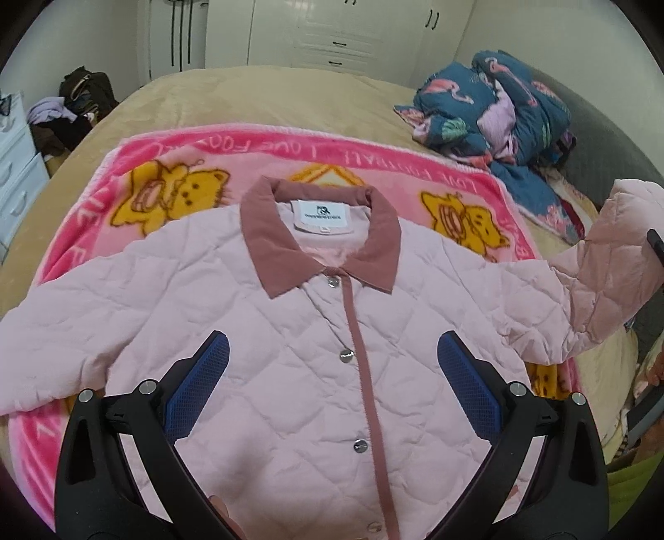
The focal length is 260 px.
Between the tan bed at (x=270, y=96) and the pale pink quilted jacket at (x=299, y=332), the nearer to the camera turns out to be the pale pink quilted jacket.
From the viewpoint of this photo, the bundled blue flamingo quilt at (x=498, y=108) is 65.9 cm away.
The depth of the pink cartoon blanket at (x=166, y=166) is 38.8 cm.
